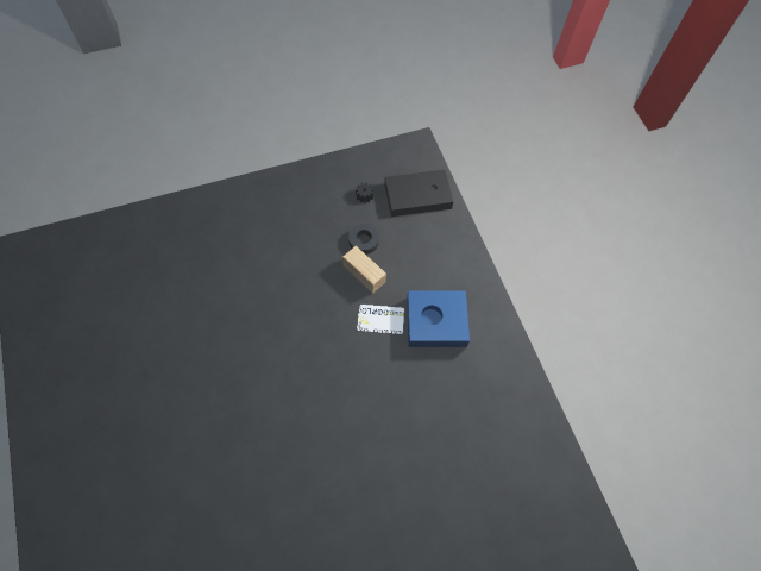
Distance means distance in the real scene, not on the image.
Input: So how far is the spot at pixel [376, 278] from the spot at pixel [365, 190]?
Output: 21.2 centimetres.
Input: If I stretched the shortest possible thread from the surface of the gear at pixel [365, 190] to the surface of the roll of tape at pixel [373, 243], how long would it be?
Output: 6.0 centimetres.
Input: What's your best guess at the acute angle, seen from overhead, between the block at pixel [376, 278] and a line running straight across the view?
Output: 45 deg.
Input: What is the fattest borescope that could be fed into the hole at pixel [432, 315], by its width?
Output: 4.0 centimetres.
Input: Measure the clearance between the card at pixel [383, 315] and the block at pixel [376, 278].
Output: 2.5 centimetres.
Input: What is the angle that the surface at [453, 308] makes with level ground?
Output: 0 deg.
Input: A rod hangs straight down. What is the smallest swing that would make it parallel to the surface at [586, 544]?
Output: 90 deg.
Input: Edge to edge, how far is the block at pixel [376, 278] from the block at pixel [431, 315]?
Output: 5.3 centimetres.
